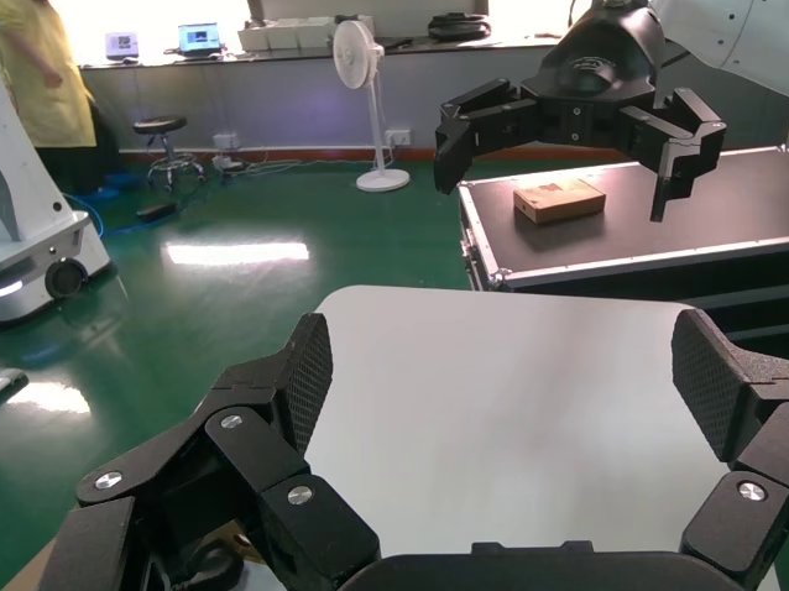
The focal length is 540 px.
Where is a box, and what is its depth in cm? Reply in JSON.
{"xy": [550, 202], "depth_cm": 167.6}
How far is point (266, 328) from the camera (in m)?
2.257
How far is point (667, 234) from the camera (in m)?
1.571
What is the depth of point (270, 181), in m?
3.723
